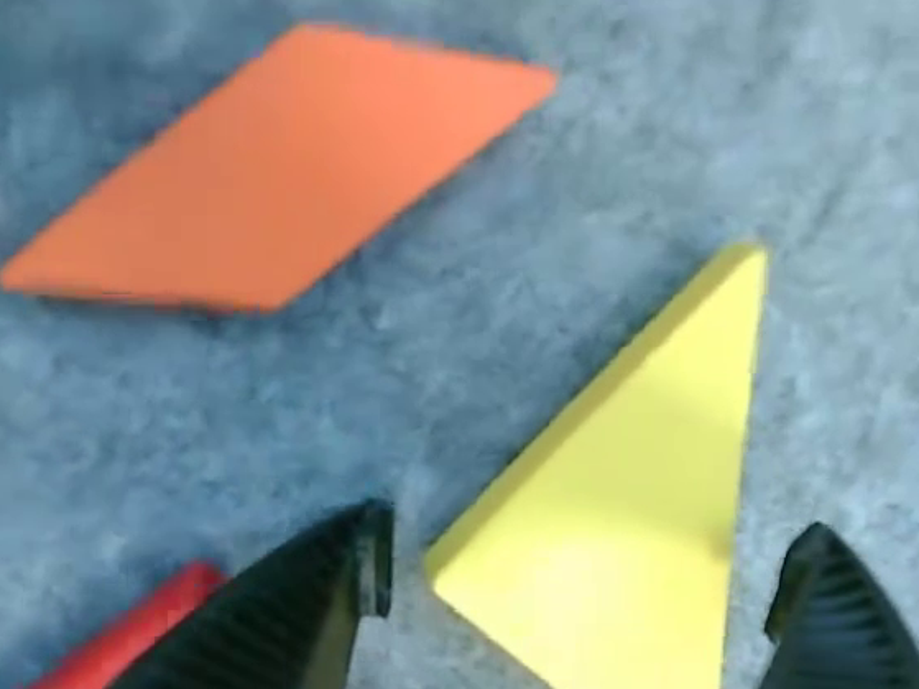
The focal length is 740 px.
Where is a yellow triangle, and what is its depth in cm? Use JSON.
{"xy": [641, 522], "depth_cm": 11.5}
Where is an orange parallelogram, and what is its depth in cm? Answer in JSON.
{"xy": [278, 168], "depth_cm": 9.6}
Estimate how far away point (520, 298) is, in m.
0.11
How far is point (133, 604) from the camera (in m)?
0.11
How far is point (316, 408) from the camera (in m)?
0.11
